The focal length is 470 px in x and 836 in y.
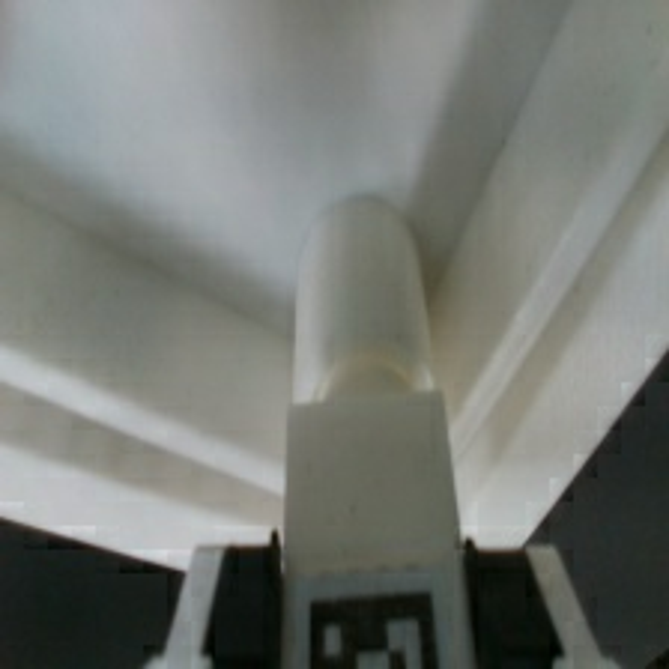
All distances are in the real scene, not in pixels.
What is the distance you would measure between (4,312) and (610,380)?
0.439 ft

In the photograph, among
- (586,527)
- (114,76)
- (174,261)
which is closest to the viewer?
(114,76)

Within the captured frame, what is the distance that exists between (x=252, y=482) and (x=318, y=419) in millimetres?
51

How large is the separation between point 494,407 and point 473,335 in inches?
0.43

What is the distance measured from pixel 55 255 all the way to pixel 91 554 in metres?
0.100

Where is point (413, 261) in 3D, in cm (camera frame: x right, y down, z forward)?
(1.9, -1.0, 12.0)

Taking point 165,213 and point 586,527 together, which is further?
point 586,527

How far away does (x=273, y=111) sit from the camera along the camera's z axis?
4.35 inches

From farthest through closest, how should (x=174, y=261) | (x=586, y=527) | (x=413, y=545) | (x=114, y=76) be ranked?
(x=586, y=527) > (x=174, y=261) > (x=114, y=76) > (x=413, y=545)

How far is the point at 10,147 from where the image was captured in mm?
113

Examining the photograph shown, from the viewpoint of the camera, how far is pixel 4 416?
114 mm

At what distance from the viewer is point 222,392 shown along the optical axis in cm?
12.3

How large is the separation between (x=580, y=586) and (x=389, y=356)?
163 millimetres

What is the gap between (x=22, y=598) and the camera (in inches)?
8.00

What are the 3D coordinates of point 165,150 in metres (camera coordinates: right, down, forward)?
(-0.042, -0.024, 0.114)

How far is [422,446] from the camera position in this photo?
0.076 metres

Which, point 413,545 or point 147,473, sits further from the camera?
point 147,473

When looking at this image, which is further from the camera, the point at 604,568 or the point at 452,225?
the point at 604,568

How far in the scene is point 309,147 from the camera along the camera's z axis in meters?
0.115

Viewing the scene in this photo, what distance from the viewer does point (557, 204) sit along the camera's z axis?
9.5 centimetres

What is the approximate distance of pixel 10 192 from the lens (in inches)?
4.62

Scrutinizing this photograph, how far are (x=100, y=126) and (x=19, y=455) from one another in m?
0.049

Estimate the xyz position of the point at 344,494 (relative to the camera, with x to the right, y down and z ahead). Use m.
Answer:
(0.001, 0.015, 0.074)
